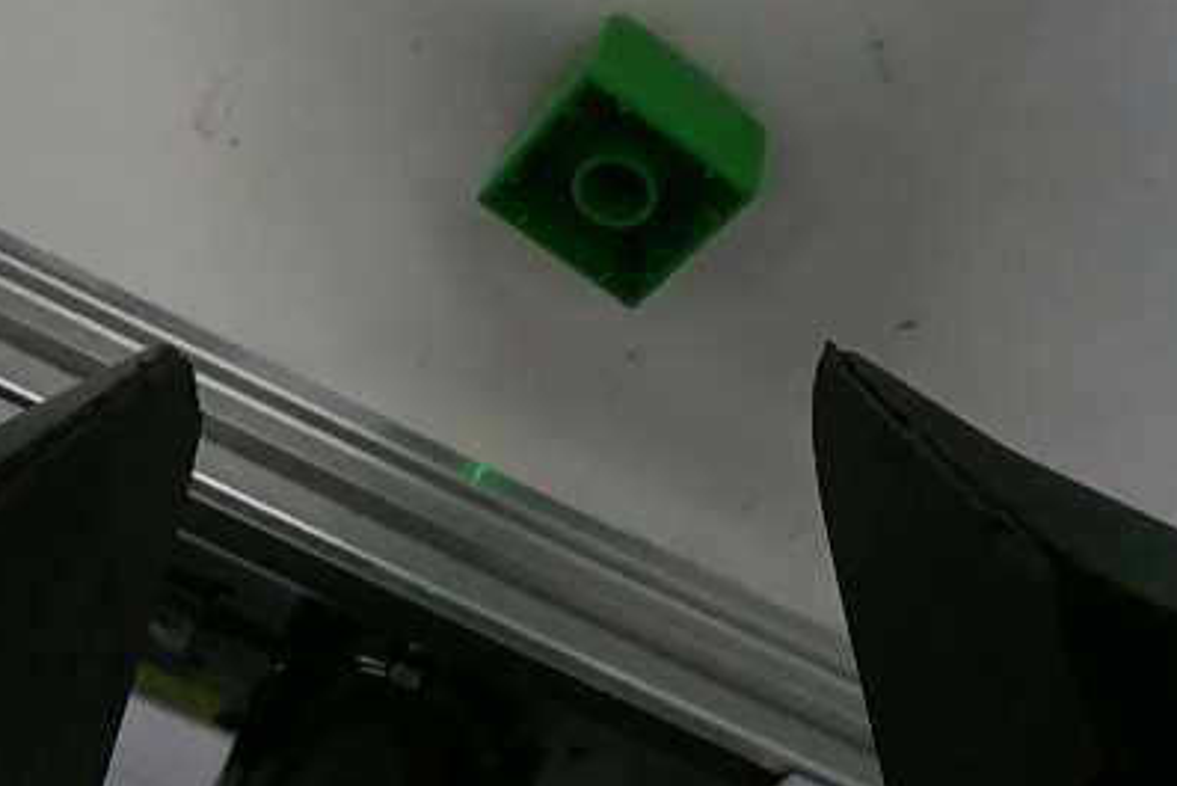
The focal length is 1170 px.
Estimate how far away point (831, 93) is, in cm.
18.6
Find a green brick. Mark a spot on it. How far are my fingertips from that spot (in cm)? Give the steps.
Where the fingertips would meet: pixel (503, 372), depth ≈ 14.9 cm
Green brick: pixel (641, 158), depth ≈ 17.9 cm
Forward = object depth - fingertip depth = 17.9 - 14.9 = 3.0 cm
Right of the fingertips ≈ 2.0 cm
Down from the fingertips ≈ -2.9 cm
Straight-line distance = sqrt(forward^2 + right^2 + down^2) = sqrt(3.0^2 + 2.0^2 + (-2.9)^2) = 4.6 cm
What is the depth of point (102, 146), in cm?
22.8
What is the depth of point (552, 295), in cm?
22.5
